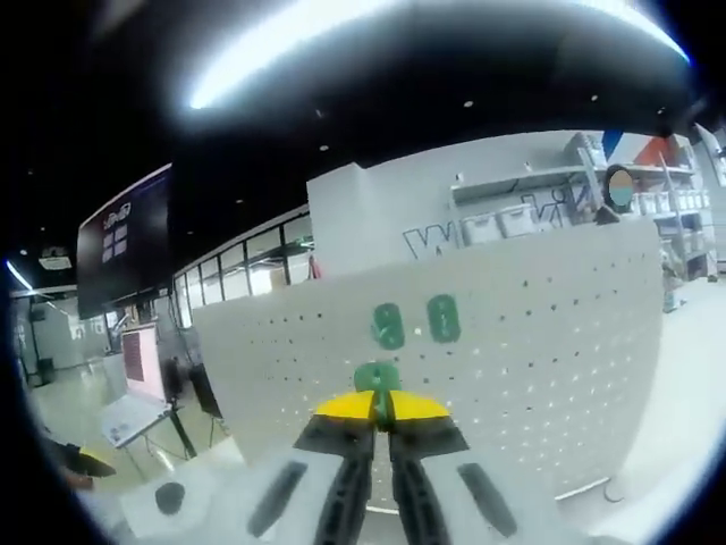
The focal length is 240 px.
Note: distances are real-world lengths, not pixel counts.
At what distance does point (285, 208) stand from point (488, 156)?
3.207m

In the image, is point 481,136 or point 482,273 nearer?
point 482,273

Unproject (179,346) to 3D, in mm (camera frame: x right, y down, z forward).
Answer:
(-3583, 1225, 3095)

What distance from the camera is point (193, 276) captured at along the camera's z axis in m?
5.144

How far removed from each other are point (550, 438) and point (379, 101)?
96.26 inches

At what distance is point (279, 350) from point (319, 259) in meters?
2.739

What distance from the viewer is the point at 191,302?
5.117m

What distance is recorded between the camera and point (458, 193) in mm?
2074

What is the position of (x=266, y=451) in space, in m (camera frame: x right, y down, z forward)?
(-0.203, 0.311, 0.315)

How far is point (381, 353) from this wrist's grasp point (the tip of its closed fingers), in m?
0.100

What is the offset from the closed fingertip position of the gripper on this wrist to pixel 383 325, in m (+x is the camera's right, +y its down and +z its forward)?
(-0.006, -0.012, 0.096)

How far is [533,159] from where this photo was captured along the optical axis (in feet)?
7.075

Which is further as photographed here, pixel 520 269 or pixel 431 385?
pixel 431 385

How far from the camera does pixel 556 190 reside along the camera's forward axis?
2.093 meters

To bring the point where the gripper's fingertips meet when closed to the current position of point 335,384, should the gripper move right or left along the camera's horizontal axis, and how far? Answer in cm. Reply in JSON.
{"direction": "left", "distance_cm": 6.0}

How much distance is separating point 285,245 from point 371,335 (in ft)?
13.936

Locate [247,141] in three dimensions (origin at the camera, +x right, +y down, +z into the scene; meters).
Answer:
(-1.350, -1.421, 1.914)

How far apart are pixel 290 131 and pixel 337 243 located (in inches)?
56.41

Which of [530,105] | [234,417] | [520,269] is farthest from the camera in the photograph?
[530,105]

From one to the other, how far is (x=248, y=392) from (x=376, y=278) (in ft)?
0.918

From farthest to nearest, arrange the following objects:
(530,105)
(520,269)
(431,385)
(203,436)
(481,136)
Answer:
(481,136) → (530,105) → (203,436) → (431,385) → (520,269)

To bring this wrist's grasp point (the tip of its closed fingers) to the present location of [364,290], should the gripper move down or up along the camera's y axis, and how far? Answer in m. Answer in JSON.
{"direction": "up", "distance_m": 0.045}

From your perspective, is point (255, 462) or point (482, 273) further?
point (255, 462)

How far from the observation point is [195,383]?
6.199 feet

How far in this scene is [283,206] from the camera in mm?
3640

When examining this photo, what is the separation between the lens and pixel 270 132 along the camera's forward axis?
6.236ft

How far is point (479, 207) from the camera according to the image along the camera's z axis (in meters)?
2.375
